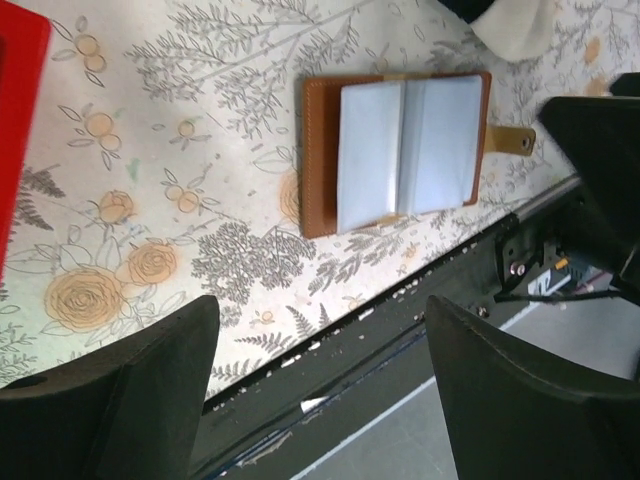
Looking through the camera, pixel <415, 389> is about 416 mm away.
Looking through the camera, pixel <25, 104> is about 140 mm away.
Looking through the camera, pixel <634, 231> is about 183 mm away.
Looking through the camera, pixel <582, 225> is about 400 mm away.
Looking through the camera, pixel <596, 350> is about 580 mm away.
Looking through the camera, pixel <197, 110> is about 239 mm away.
